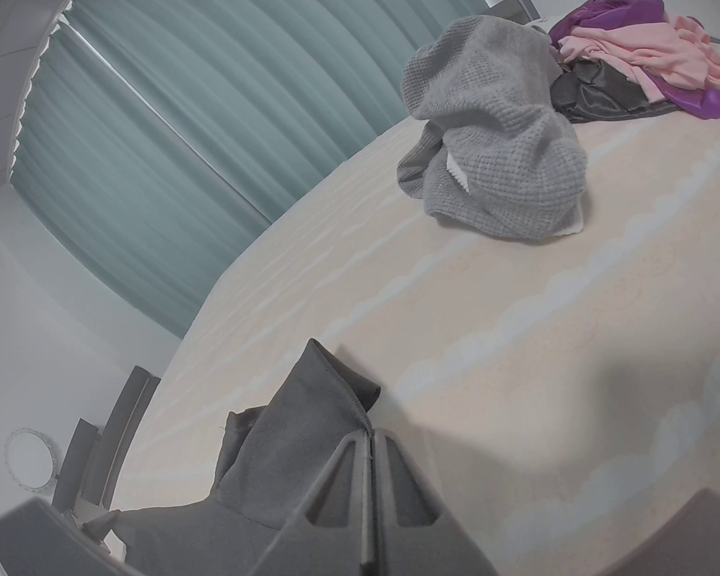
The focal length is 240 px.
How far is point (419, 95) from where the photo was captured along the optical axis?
0.17m

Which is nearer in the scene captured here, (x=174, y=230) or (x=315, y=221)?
(x=315, y=221)

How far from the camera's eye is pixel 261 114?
3.543 ft

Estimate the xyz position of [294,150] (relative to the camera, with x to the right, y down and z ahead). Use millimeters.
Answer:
(-359, -754, 1212)

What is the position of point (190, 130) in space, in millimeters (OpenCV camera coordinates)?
(-955, -909, 1076)

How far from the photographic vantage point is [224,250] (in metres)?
1.59

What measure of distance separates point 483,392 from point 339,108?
4.608ft

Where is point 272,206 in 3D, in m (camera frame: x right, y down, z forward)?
(-0.535, -0.503, 1.405)

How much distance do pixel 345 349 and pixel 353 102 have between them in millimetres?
1350

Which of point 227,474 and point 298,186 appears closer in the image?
point 227,474

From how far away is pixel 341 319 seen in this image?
191 mm

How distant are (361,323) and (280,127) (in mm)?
1373

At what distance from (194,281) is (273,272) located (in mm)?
1775

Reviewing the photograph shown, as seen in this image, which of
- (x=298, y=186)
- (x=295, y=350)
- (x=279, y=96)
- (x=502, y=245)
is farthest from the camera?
(x=298, y=186)

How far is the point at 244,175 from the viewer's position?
127.7 centimetres

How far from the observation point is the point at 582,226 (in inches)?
3.93

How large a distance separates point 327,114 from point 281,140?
27.4cm

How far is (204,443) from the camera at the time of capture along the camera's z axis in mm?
209

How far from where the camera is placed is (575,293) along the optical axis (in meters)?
0.09

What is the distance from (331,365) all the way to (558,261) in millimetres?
134

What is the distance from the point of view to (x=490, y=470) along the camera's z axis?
6.6 cm

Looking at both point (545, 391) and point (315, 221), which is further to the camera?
point (315, 221)

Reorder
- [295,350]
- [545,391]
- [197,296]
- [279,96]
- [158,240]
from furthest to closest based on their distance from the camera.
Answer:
[197,296]
[158,240]
[279,96]
[295,350]
[545,391]
